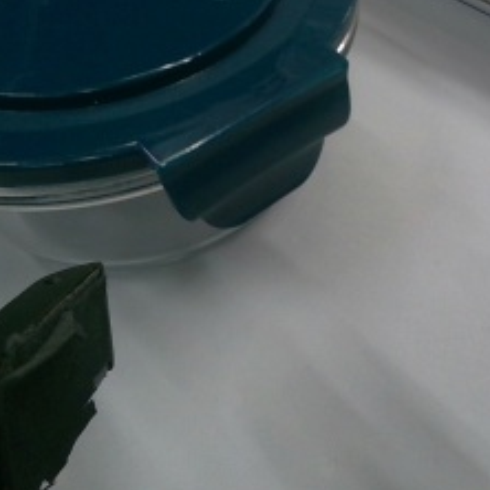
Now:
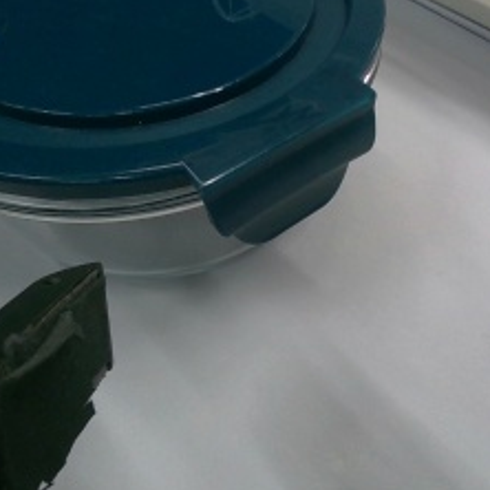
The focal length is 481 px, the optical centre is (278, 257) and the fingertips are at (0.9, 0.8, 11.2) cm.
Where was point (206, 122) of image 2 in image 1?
[168, 98]
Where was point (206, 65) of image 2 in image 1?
[169, 35]
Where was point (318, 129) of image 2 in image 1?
[286, 102]
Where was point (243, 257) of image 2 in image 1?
[223, 243]
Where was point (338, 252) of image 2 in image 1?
[325, 238]
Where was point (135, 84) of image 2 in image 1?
[93, 64]
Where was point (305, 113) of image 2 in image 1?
[272, 85]
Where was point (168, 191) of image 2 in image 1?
[127, 176]
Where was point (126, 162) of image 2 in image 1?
[87, 143]
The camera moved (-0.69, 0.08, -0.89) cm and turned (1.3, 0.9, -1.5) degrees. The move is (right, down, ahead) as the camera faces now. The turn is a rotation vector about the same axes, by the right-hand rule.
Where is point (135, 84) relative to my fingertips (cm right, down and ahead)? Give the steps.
Match in image 1: (93, 64)
Lens distortion: small
Without the rotation = (93, 64) rotated by (-1.3, -0.9, 1.5) degrees = (91, 71)
Disparity in x = 91 − 135 = -44 px
Pixels from centre = 91 − 278 = -187 px
Depth = (focal length × move right − pixels from centre × move ahead) ÷ disparity = (481 × (-0.69) − (-187) × (-0.89)) ÷ (-44) = (-331.89 − 166.43) ÷ (-44) = -498.32 ÷ (-44) = 11.3 cm
Right of the camera = (x − centre x) × depth ÷ focal length = (135 − 278) × 11.3 ÷ 481 = -3.4 cm
Down from the camera = (y − centre y) × depth ÷ focal length = (84 − 257) × 11.3 ÷ 481 = -4.1 cm
From the fingertips = (right, down, depth) − fingertips = (-3.4, -4.1, 11.3) − (0.9, 0.8, 11.2) = (-4.3, -4.9, 0.1) cm
Would closing now pinch that exact spot? no
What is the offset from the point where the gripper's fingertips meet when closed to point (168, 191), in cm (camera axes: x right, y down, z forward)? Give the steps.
Match in image 1: (127, 176)
Lens distortion: small
Without the rotation = (127, 176) rotated by (-1.3, -0.9, 1.5) degrees = (121, 183)
Disparity in x = 121 − 168 = -47 px
Pixels from centre = 121 − 278 = -157 px
Depth = (focal length × move right − pixels from centre × move ahead) ÷ disparity = (481 × (-0.69) − (-157) × (-0.89)) ÷ (-47) = (-331.89 − 139.73) ÷ (-47) = -471.62 ÷ (-47) = 10.0 cm
Right of the camera = (x − centre x) × depth ÷ focal length = (168 − 278) × 10.0 ÷ 481 = -2.3 cm
Down from the camera = (y − centre y) × depth ÷ focal length = (191 − 257) × 10.0 ÷ 481 = -1.4 cm
From the fingertips = (right, down, depth) − fingertips = (-2.3, -1.4, 10.0) − (0.9, 0.8, 11.2) = (-3.2, -2.2, -1.2) cm
Would closing now pinch that exact spot? no
